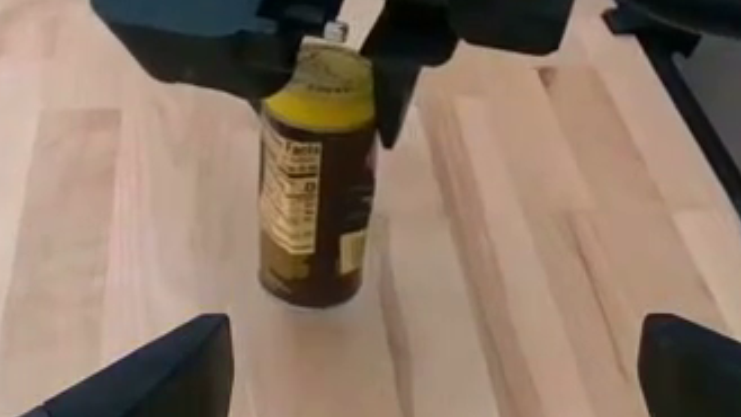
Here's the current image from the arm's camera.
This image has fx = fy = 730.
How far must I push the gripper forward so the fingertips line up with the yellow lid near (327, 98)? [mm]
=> 180
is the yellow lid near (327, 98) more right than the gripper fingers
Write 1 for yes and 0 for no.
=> 0
